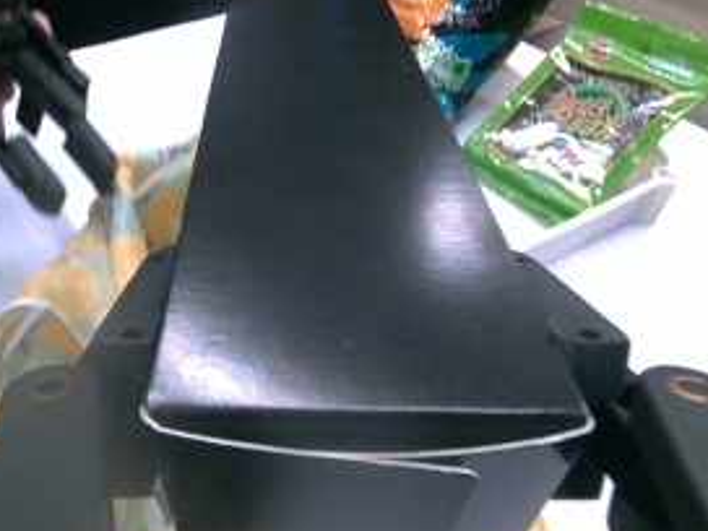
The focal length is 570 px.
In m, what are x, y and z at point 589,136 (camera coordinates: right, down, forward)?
(0.157, -0.087, 0.400)

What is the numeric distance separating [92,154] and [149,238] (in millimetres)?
54

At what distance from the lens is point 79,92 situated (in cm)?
30.6

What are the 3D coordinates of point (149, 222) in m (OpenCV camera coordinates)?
(-0.110, -0.023, 0.295)

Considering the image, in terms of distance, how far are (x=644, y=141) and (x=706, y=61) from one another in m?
0.065

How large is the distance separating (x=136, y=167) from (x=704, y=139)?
46.9cm

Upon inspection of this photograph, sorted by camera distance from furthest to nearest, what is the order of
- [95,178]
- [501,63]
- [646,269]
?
[501,63] > [646,269] > [95,178]

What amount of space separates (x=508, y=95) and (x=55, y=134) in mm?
381

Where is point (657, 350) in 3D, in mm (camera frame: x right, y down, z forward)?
(162, 45, 328)

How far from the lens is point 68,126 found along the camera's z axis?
0.291 m

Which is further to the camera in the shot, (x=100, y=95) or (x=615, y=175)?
(x=100, y=95)

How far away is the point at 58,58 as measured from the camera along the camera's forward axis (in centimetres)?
30.1

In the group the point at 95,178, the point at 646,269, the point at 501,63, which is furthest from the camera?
the point at 501,63

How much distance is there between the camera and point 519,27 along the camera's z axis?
440 mm

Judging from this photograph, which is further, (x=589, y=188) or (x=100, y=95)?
(x=100, y=95)

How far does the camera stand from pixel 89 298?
0.875 feet

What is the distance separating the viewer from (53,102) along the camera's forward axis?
0.964ft

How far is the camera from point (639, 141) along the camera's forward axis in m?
0.384

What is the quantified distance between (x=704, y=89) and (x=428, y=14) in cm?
18.9

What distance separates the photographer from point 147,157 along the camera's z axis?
11.95 inches

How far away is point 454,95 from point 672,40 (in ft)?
0.468

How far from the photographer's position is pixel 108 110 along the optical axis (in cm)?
48.3
